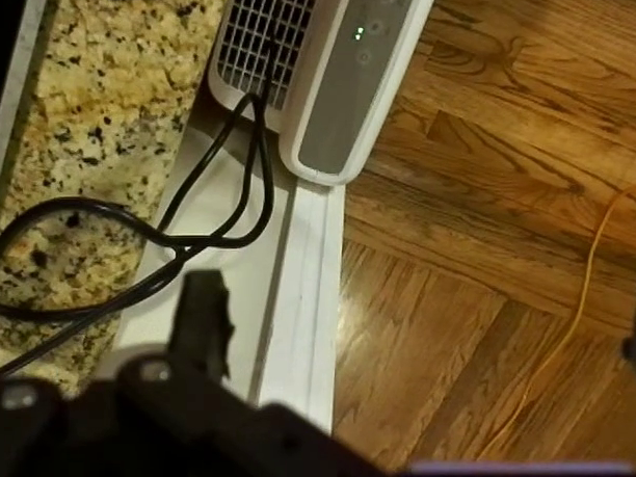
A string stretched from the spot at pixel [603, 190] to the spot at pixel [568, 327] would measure 13.6 in.
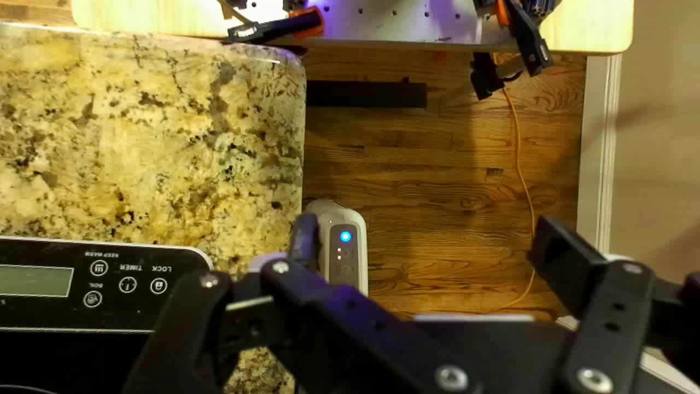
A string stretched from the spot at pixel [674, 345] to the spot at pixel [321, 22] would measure 16.1 in.
